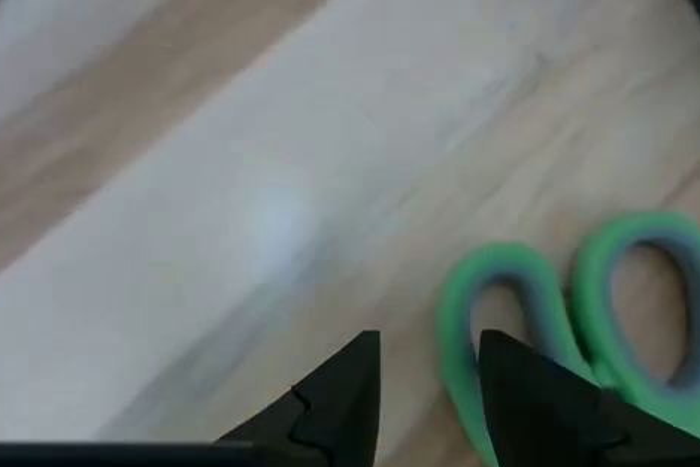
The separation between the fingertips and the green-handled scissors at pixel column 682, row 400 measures 0.06 m.
